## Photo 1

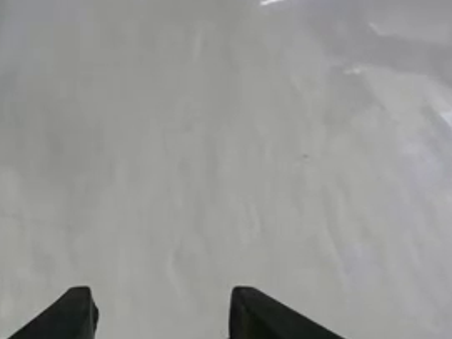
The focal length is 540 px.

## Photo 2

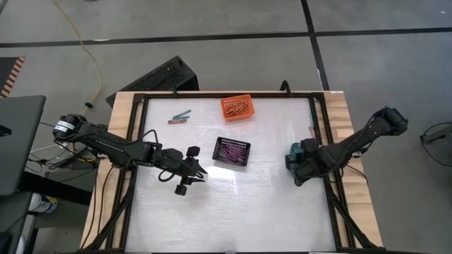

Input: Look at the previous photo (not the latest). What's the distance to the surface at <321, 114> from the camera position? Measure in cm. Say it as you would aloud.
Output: Thirty-four centimetres
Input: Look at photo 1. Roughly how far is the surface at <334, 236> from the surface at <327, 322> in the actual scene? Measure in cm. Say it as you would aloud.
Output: Five centimetres
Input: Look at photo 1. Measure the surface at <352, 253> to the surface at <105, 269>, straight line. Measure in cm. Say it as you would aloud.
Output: Twelve centimetres
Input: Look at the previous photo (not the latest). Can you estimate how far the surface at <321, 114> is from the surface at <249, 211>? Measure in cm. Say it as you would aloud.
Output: Eight centimetres
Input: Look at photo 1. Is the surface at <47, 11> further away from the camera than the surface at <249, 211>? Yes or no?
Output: Yes
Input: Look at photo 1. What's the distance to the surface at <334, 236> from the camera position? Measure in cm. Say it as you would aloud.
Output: Twenty-nine centimetres
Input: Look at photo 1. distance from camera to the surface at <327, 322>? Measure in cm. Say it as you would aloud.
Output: Twenty-six centimetres
